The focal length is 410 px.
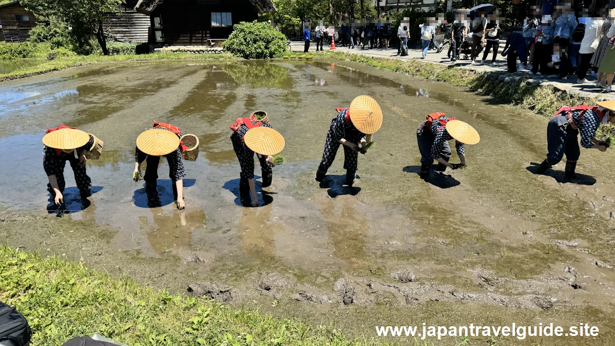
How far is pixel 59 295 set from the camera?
154 inches

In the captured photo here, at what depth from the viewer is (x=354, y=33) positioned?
3150 cm

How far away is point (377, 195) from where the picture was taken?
6.38 m

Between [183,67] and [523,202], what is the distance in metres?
19.5

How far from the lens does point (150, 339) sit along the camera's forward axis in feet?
11.2

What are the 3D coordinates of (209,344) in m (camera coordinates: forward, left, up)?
(3.38, 0.80, -1.40)

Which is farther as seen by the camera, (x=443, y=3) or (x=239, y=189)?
(x=443, y=3)

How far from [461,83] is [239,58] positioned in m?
15.2

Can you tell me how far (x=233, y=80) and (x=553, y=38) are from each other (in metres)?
11.3

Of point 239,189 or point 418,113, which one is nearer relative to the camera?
point 239,189

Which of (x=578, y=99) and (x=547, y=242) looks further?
(x=578, y=99)

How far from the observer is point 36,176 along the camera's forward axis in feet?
23.3

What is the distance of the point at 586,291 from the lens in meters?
4.14

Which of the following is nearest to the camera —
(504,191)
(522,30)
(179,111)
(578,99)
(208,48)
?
(504,191)

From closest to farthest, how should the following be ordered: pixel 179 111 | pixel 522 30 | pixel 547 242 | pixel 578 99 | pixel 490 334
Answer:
pixel 490 334 → pixel 547 242 → pixel 578 99 → pixel 179 111 → pixel 522 30

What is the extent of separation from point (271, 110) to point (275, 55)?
614 inches

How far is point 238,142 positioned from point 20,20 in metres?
42.3

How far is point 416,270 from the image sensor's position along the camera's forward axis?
4.55 m

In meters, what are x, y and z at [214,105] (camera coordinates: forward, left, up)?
(12.34, 2.78, 2.01)

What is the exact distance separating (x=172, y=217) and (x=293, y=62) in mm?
19511

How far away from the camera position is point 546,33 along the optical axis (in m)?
11.5

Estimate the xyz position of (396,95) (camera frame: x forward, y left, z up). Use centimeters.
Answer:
(1345, -289, 250)

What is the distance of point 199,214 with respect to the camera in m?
5.87
